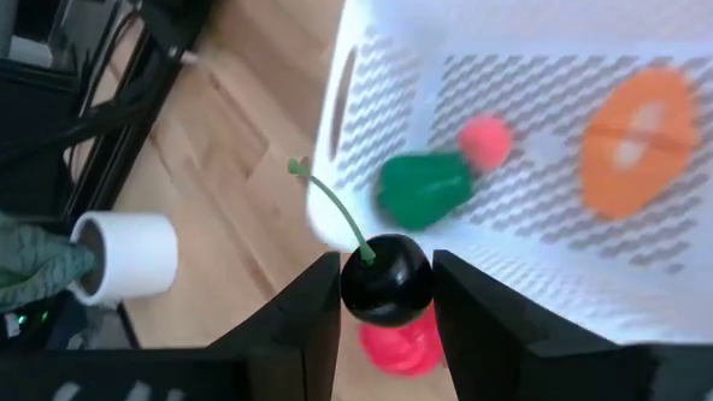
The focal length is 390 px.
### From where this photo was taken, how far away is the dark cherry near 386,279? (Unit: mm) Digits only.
101

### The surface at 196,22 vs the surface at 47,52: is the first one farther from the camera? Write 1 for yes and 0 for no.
0

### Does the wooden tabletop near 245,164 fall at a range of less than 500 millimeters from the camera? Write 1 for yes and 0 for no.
1

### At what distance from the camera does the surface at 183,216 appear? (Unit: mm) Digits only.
427

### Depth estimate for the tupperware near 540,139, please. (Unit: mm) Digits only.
225

